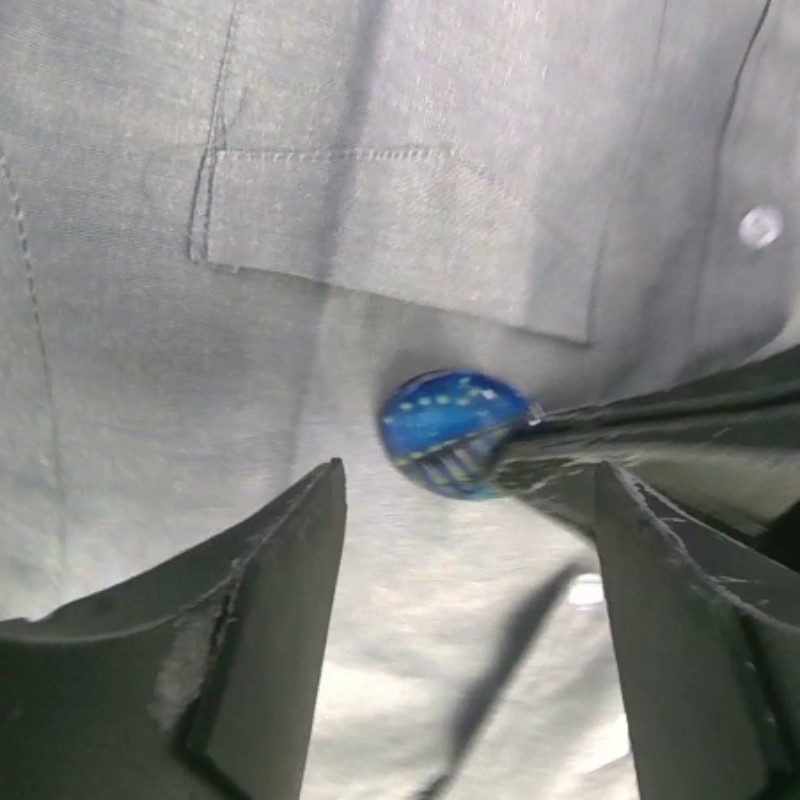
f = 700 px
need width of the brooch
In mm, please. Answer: about 30 millimeters
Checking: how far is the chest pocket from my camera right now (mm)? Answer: about 160 millimeters
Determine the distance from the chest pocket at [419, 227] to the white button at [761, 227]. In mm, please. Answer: about 127 millimeters
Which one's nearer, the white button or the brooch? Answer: the brooch
